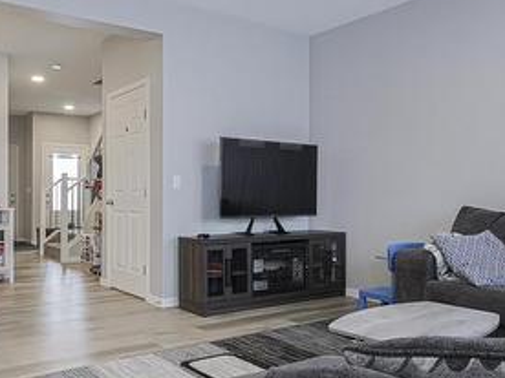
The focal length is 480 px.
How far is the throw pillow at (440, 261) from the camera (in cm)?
331.6
